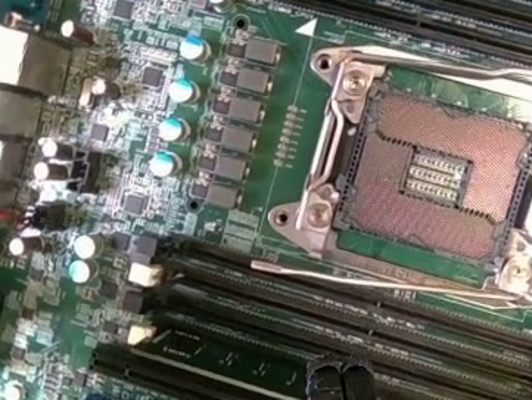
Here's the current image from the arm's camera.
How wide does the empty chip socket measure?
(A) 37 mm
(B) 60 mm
B
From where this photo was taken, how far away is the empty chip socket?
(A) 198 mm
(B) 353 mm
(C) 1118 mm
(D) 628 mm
A
